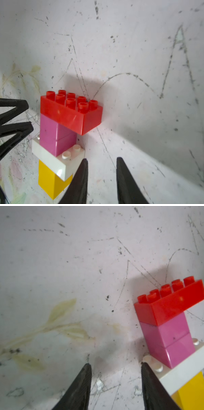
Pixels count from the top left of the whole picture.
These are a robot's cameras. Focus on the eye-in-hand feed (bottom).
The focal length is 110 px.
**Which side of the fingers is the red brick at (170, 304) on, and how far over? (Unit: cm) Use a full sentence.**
The left/right displacement of the red brick at (170, 304) relative to the tool tip is 4.8cm right.

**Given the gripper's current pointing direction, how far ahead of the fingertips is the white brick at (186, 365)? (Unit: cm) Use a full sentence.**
Moving straight along its axis, the tool tip reaches the level of the white brick at (186, 365) after 0.8cm.

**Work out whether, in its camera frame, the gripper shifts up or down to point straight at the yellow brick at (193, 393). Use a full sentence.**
From the wrist cam's viewpoint, getting the tool on the yellow brick at (193, 393) means going down.

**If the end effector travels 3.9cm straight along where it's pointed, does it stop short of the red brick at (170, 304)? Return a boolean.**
false

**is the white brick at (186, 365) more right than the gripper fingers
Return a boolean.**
true

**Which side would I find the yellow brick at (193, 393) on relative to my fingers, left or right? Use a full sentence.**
Aligning the TCP with the yellow brick at (193, 393) requires a shift to the right.

